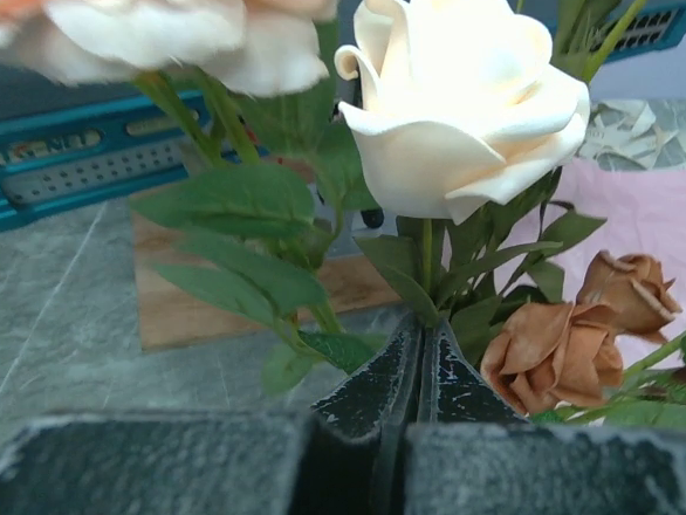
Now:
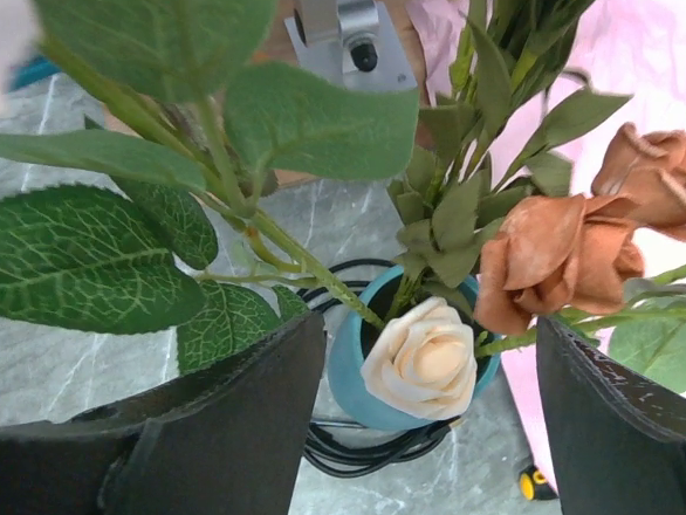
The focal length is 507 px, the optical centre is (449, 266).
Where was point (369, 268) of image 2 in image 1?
hidden
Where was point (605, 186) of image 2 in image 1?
[588, 296]
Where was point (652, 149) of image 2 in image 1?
[624, 265]
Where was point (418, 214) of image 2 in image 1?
[433, 310]
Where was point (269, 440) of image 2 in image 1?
on the gripper
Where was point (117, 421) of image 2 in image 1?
on the gripper
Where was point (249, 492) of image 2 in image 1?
on the gripper
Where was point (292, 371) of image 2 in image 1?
on the gripper
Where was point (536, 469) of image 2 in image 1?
out of view
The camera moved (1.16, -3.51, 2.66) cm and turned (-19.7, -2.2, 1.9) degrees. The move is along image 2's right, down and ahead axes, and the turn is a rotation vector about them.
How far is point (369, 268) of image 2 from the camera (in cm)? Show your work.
Match in image 1: hidden, so can't triangulate
Depth by eye ≈ 44.9 cm
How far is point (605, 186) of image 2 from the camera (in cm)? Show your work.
Match in image 1: (588, 296)
Lens distortion: small
Without the rotation = (588, 296) rotated by (19.7, 2.2, -1.9) degrees = (614, 112)
Shift in y = 112 - 186 = -74 px
Pixels from centre = 112 - 266 = -154 px
Depth = (focal length × move down - pixels from centre × move ahead) / shift = (507 × (-3.51) - (-154) × 2.66) / (-74) = (-1779.57 - (-409.64)) / (-74) = -1369.93 / (-74) = 18.5 cm
